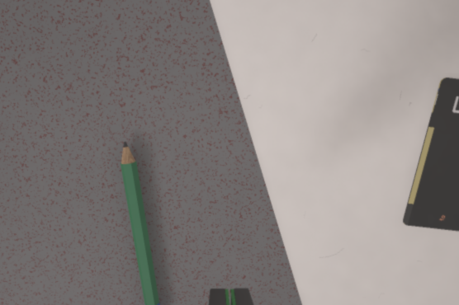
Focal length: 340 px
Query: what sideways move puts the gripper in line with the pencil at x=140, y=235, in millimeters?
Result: 48 mm to the left.
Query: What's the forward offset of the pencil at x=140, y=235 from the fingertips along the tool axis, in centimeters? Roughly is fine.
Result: About 4 cm.
